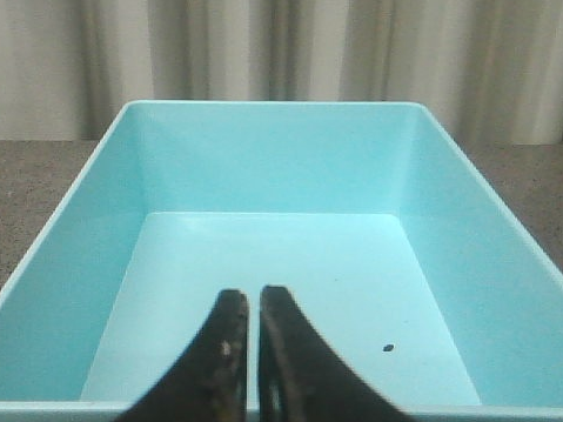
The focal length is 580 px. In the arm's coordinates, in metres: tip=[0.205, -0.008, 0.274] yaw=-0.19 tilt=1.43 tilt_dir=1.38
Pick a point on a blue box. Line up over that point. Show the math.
Blue box: pixel (353, 205)
Where the gripper would land: below the picture
Offset right in the picture: about 0.099 m
Offset up in the picture: about 0.342 m
Picture right, in the arm's axes = (cos(yaw), sin(yaw)) = (cos(-0.19), sin(-0.19)) = (0.982, -0.189)
Picture up, in the arm's axes = (-sin(yaw), cos(yaw)) = (0.189, 0.982)
Move = offset right * picture right + offset up * picture up = 0.099 * (0.982, -0.189) + 0.342 * (0.189, 0.982) = (0.162, 0.317) m
Target = tip + move = (0.205, -0.008) + (0.162, 0.317) = (0.367, 0.309) m
Length of the move = sqrt(0.162^2 + 0.317^2) = 0.356 m
Already lined up (within 0.02 m)? 0.356 >= 0.02, so no
